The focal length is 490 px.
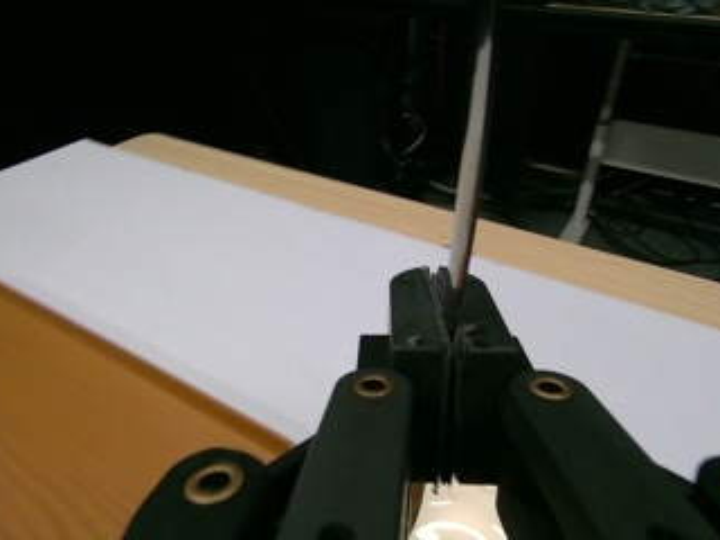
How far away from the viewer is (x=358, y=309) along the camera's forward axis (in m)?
0.387

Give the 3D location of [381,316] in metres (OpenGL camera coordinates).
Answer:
(0.017, -0.036, -0.380)

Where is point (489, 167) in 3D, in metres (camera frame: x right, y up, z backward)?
(0.432, 0.341, -1.608)

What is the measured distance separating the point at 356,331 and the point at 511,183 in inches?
54.19

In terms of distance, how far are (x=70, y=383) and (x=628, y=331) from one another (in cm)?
39.5

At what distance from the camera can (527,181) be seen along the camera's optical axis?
74.86 inches

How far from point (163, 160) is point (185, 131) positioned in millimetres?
686

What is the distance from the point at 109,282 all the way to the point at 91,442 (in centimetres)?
17.2

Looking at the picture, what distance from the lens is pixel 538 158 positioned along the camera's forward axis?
6.163ft

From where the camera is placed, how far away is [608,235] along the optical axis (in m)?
1.655

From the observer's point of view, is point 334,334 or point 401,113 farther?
point 401,113

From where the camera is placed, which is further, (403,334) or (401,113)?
(401,113)

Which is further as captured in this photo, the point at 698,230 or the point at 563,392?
the point at 698,230

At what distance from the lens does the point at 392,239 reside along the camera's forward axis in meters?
0.463

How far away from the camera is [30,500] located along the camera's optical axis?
274 millimetres

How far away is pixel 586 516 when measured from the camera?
0.156 feet

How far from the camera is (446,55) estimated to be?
5.713 ft

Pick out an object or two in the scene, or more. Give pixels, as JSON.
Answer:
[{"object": "handle", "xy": [471, 147]}]
